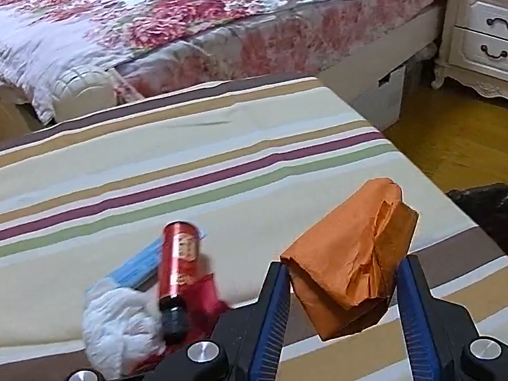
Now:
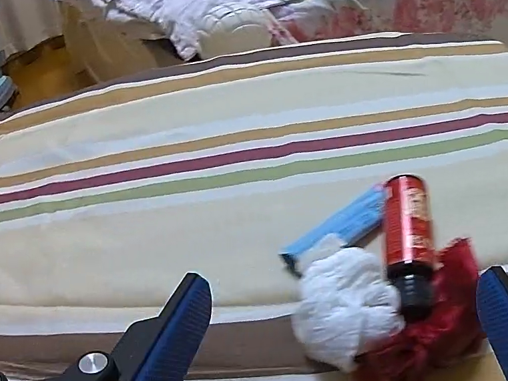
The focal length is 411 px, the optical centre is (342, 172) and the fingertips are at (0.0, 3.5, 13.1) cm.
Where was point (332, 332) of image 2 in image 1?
[102, 355]
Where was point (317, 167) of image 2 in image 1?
[125, 219]
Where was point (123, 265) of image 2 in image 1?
out of view
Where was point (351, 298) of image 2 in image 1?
[115, 328]
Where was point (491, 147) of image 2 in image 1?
[276, 184]
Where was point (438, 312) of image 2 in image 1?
[190, 337]
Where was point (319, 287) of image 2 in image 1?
[93, 320]
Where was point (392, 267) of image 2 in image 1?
[162, 301]
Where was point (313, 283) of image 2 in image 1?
[89, 317]
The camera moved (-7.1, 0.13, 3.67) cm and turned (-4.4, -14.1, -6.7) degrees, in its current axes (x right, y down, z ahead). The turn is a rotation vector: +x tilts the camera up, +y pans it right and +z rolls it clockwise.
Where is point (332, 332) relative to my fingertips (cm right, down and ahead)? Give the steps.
Match in image 1: (102, 355)
Lens distortion: too large to triangulate
Depth by eye ≈ 14.0 cm
Right of the camera ≈ -0.4 cm
Down from the camera ≈ 5.8 cm
From the fingertips = (right, down, depth) - fingertips = (-0.4, 5.8, 14.0) - (0.0, 3.5, 13.1) = (-0.4, 2.3, 0.9) cm
If I closed now, would that point be between the fingertips? no
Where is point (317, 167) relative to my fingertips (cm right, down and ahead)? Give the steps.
Match in image 1: (125, 219)
Lens distortion: too large to triangulate
Depth by eye ≈ 24.8 cm
Right of the camera = (x - centre x) · depth / focal length = (317 - 342) · 24.8 / 411 = -1.5 cm
Down from the camera = (y - centre y) · depth / focal length = (167 - 172) · 24.8 / 411 = -0.3 cm
From the fingertips = (right, down, depth) - fingertips = (-1.5, -0.3, 24.8) - (0.0, 3.5, 13.1) = (-1.5, -3.8, 11.7) cm
If I closed now, would that point be between the fingertips? no
